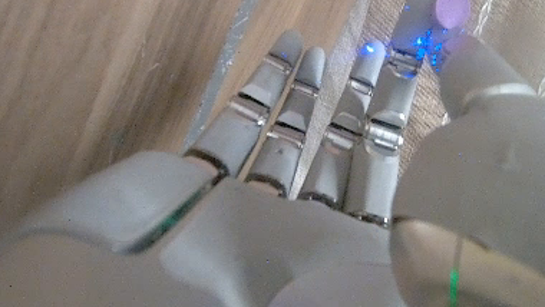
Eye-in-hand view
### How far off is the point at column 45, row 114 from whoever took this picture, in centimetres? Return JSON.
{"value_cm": 16.3}

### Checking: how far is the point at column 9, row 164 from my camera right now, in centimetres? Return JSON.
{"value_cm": 16.2}

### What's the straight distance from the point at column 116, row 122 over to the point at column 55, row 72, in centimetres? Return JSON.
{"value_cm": 4.3}

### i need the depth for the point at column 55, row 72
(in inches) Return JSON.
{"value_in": 6.2}

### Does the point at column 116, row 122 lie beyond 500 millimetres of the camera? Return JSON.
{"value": false}

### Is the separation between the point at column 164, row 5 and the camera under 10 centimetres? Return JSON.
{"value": false}

